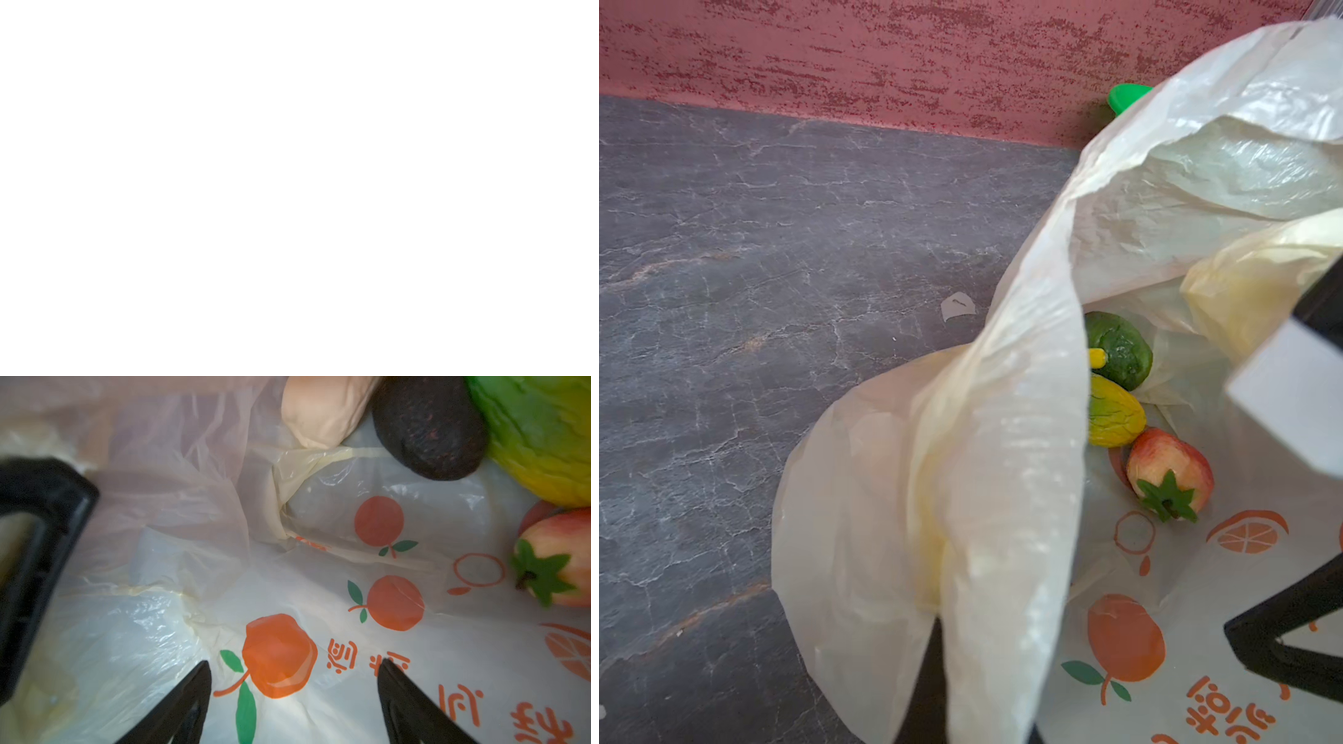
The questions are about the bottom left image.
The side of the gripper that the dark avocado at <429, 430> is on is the right.
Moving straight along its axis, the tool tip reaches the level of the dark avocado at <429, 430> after ninety-seven millimetres.
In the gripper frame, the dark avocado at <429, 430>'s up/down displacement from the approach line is ninety-six millimetres up.
